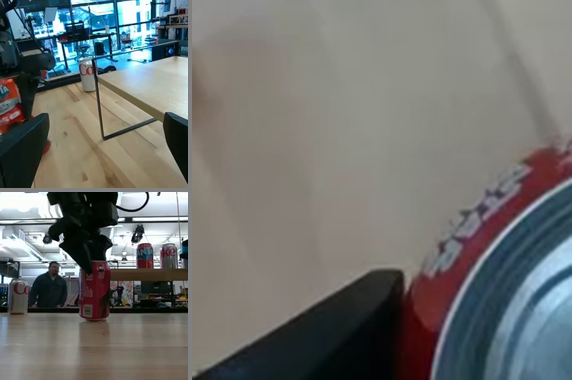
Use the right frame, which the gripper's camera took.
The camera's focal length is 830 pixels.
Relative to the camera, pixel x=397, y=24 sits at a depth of 0.217m.
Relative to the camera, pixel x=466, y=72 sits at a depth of 0.210m.
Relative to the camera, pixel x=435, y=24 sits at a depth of 0.213m.
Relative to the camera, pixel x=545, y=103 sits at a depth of 0.203m.
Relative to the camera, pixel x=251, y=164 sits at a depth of 0.232m.
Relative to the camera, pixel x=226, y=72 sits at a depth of 0.234m.
